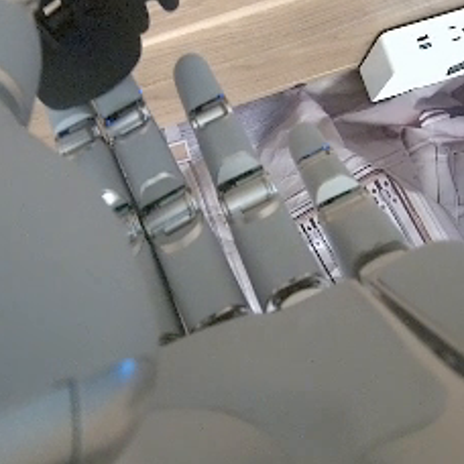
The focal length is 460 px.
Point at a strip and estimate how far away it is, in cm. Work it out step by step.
Position in the image: (442, 47)
Opposite edges: (428, 17), (447, 77)
Size in pixels = sqrt((447 - 428)^2 + (77 - 17)^2) = 63 px
Real size ≈ 6.8 cm
Depth = focal length * real size / size in pixels = 460 * 6.8 / 63 = 49.7 cm
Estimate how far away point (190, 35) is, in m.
0.385
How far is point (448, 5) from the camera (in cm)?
46.4
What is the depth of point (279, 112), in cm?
55.3
